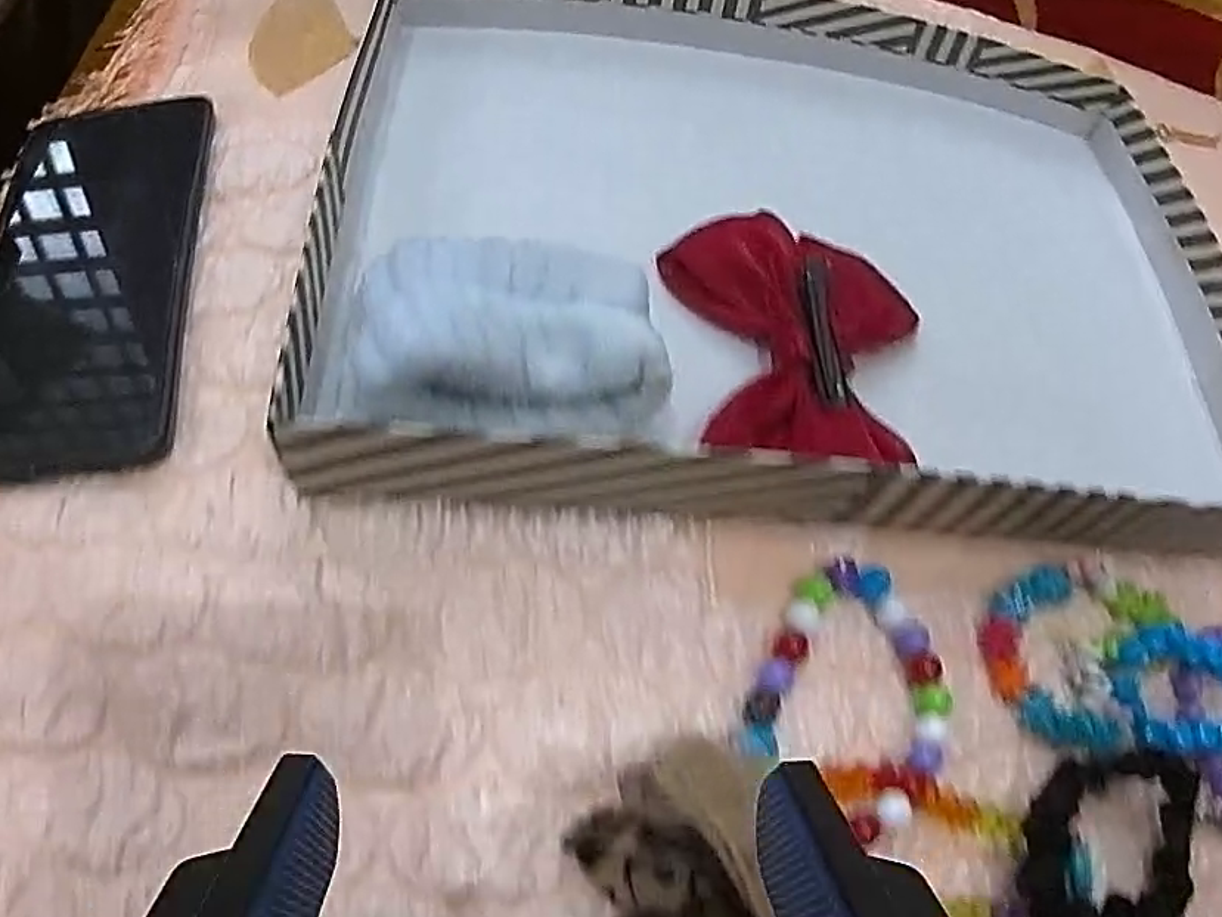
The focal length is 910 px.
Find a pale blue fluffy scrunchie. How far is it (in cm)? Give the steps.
Position in the image: (477, 334)
Opposite edges: (347, 324), (665, 347)
Apparent size = √((665 - 347)² + (347 - 324)²) = 319 px
Actual size ≈ 7.9 cm
Distance from the camera = focal length × actual size / apparent size = 910 × 7.9 / 319 = 22.5 cm
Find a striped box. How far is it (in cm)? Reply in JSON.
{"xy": [394, 461], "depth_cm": 21.4}
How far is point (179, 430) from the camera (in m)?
0.24
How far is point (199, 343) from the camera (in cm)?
25.0
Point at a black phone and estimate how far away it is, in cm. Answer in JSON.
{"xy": [67, 368], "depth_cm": 23.5}
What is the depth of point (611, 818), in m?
0.20
